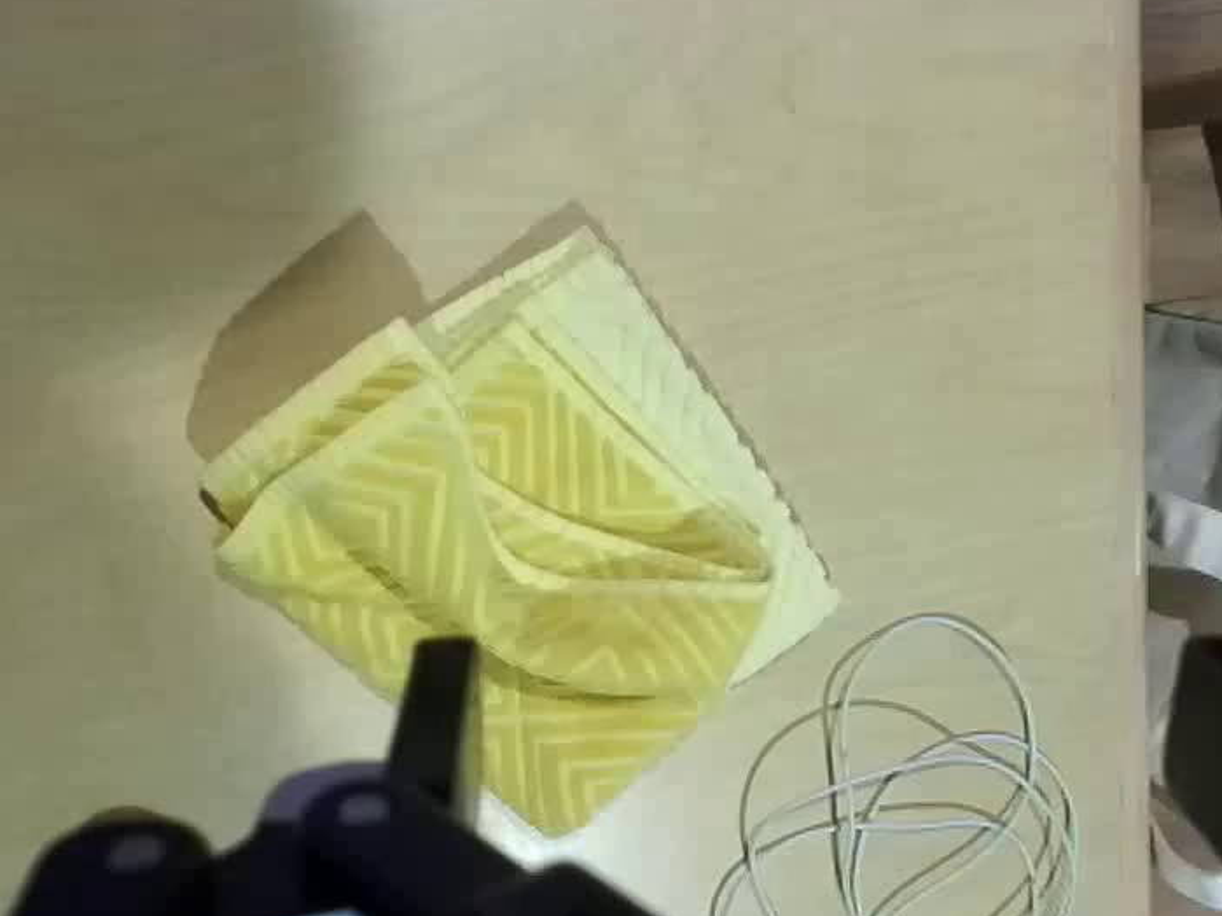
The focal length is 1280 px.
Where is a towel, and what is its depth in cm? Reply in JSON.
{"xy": [504, 488], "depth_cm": 52.6}
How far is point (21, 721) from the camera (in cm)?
53.5
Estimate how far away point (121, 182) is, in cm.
49.1
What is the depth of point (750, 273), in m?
0.553
